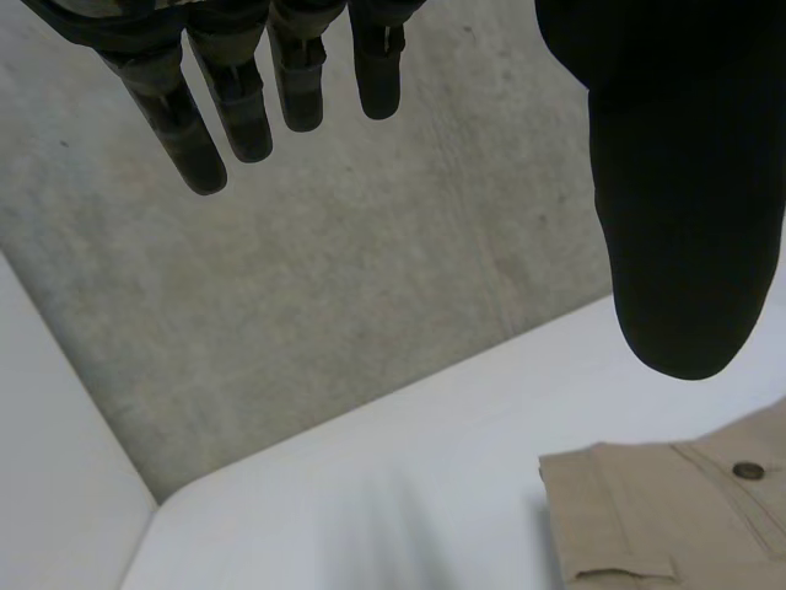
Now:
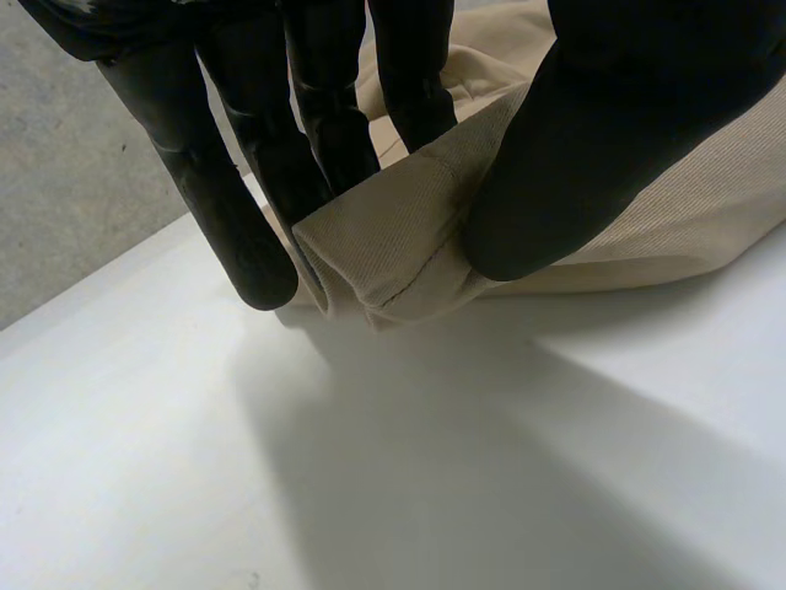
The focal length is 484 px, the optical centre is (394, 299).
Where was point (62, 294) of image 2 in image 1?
[286, 444]
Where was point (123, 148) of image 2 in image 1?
[359, 335]
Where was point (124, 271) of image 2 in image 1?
[345, 456]
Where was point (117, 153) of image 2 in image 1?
[354, 338]
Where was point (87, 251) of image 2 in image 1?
[312, 410]
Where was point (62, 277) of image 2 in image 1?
[288, 427]
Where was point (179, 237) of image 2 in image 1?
[394, 438]
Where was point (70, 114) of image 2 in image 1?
[329, 308]
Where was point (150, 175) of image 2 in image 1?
[374, 357]
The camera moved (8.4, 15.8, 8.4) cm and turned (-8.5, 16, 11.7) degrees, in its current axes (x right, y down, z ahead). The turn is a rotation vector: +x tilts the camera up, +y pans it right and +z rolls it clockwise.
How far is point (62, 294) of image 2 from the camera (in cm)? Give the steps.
Same point in image 1: (286, 444)
Lens distortion: small
Without the rotation = (286, 444) rotated by (8.5, -16, -11.7) degrees = (167, 413)
Disparity in y = 413 - 294 = 119 px
Pixels from centre = 413 - 299 = 114 px
Depth = (focal length * move down - pixels from centre * move ahead) / disparity = (484 * 15.8 - 114 * 8.4) / 119 = (7647.2 - 957.6) / 119 = 6689.6 / 119 = 56.2 cm
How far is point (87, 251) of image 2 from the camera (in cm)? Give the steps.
Same point in image 1: (312, 410)
Lens distortion: small
Without the rotation = (312, 410) rotated by (8.5, -16, -11.7) degrees = (186, 372)
Disparity in y = 372 - 251 = 121 px
Pixels from centre = 372 - 299 = 73 px
Depth = (focal length * move down - pixels from centre * move ahead) / disparity = (484 * 15.8 - 73 * 8.4) / 121 = (7647.2 - 613.2) / 121 = 7034 / 121 = 58.1 cm
